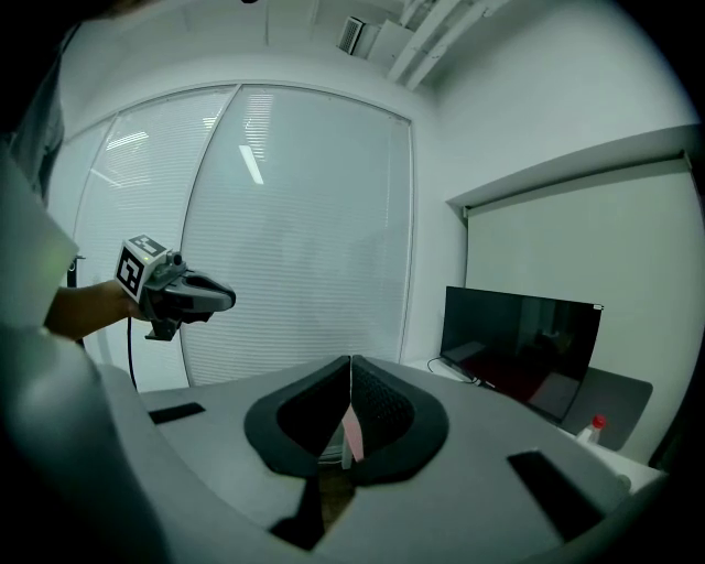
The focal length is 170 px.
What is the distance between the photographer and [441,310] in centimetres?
98.0

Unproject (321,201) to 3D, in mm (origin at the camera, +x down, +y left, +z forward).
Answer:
(-370, 157, 742)

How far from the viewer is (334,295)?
2.567ft

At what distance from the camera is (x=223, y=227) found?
0.60 metres

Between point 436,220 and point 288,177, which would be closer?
point 288,177

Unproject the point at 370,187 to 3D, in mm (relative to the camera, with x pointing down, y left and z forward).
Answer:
(-486, -88, 823)

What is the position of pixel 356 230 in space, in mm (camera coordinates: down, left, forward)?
(-237, -11, 806)

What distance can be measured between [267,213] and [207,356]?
2.381 ft

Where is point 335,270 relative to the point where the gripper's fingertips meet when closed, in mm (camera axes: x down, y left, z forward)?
(-92, 82, 673)

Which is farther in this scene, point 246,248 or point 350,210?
point 350,210

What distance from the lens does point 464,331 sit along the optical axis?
62.6 centimetres

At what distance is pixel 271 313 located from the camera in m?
0.69

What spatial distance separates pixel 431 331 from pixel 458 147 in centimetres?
121.5

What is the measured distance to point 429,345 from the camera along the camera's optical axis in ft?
3.15

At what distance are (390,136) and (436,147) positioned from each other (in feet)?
1.24

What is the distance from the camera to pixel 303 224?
72.1cm

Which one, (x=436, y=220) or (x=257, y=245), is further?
(x=436, y=220)

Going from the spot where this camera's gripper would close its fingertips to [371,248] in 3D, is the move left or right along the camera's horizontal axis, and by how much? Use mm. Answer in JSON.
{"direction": "right", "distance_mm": 97}

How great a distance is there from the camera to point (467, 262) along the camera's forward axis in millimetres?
954

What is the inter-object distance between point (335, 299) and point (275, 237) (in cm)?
39.3

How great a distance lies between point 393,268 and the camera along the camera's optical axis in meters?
0.88

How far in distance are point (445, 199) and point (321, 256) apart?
0.88 metres

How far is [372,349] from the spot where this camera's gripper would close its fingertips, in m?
0.83

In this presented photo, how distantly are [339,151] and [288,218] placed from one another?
0.47 m

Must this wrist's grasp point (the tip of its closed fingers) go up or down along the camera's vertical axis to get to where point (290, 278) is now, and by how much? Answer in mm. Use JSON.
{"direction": "up", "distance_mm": 55}
